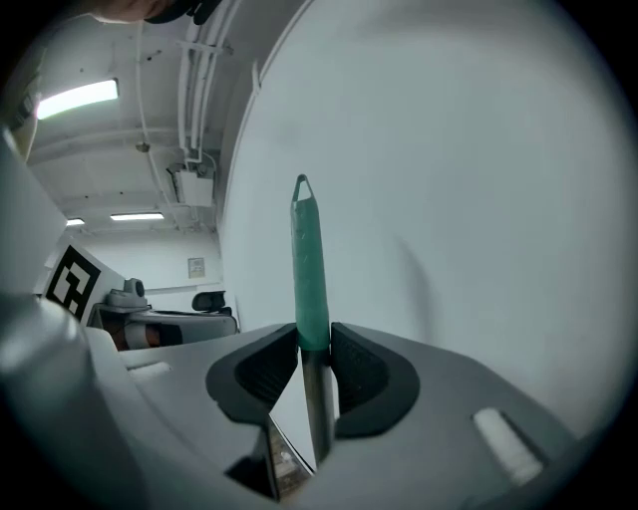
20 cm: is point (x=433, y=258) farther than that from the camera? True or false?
False.
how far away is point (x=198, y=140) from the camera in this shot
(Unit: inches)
46.8
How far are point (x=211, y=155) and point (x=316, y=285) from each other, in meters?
2.765
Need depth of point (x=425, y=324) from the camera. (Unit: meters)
0.110
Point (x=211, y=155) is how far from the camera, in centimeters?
182.8
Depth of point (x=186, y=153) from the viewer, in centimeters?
134.3
